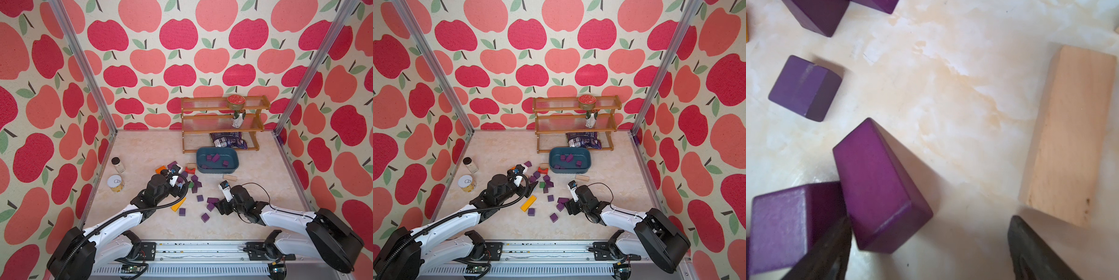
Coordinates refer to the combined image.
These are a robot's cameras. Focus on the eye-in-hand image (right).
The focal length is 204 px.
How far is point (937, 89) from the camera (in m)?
0.121
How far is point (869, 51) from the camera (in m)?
0.136
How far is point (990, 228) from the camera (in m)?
0.100
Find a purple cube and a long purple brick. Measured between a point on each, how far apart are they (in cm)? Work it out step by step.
Purple cube: pixel (783, 223), depth: about 8.7 cm
Long purple brick: pixel (877, 186), depth: about 9.4 cm
Gap in the image plane: about 4.1 cm
Depth gap = 9.4 - 8.7 = 0.7 cm
Total distance = sqrt(gap in the image plane^2 + depth gap^2) = sqrt(4.1^2 + 0.7^2) = 4.2 cm
